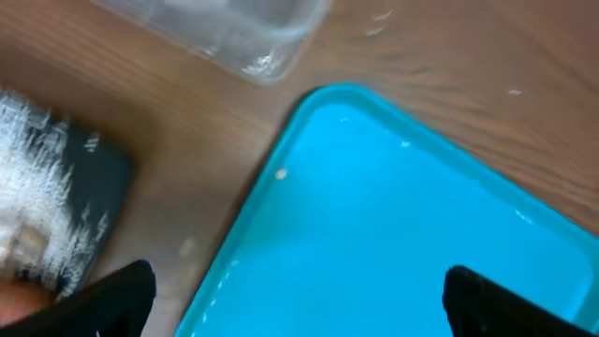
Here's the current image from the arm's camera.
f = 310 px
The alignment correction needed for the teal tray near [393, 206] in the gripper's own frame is 0.089 m to the right and 0.087 m down.
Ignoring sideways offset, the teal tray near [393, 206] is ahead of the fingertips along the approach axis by 0.175 m.
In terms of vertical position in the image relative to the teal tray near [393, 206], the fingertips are further down.
